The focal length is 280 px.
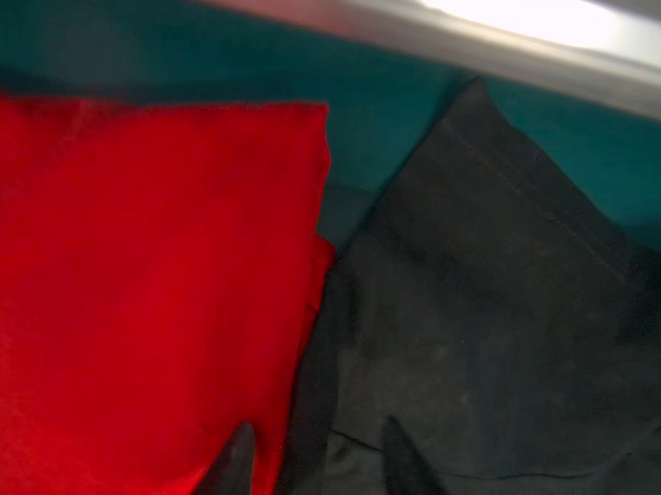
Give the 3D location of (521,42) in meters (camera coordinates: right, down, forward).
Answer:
(0.092, -0.093, 0.143)

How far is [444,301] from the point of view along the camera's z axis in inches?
5.11

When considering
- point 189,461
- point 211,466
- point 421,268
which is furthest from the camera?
point 421,268

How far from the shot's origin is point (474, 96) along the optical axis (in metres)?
0.136

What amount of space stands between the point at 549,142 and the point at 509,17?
60mm

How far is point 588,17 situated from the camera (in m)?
0.148

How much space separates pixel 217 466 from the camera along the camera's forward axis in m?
0.067

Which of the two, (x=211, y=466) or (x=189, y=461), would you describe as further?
(x=189, y=461)

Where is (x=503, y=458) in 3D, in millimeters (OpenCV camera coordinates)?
(80, 92, 130)

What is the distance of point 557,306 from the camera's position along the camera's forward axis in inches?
5.31

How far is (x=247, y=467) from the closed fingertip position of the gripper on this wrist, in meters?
0.025

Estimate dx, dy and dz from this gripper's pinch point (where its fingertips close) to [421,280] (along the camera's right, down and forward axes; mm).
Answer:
(47, -40, 37)

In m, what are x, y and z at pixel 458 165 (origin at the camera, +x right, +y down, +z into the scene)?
(0.059, -0.036, 0.134)

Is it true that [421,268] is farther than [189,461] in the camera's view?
Yes

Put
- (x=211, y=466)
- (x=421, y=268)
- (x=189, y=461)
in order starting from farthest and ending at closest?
(x=421, y=268) > (x=189, y=461) > (x=211, y=466)

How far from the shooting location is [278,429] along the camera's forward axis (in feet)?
0.331

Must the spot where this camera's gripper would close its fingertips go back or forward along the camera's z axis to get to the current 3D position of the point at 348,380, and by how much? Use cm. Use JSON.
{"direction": "forward", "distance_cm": 3.4}

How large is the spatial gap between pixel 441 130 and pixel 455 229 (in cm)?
4.4

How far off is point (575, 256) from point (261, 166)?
0.149 metres

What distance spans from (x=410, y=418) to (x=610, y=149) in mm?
156

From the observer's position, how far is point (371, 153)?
5.22 inches

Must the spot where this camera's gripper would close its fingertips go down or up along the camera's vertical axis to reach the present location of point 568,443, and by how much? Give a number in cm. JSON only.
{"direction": "down", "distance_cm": 3.1}

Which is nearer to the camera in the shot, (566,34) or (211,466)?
(211,466)

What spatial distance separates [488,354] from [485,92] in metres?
0.115

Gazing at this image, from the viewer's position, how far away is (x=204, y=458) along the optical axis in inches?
3.79

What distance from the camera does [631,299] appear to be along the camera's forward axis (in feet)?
0.448

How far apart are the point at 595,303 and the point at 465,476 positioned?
0.098 meters
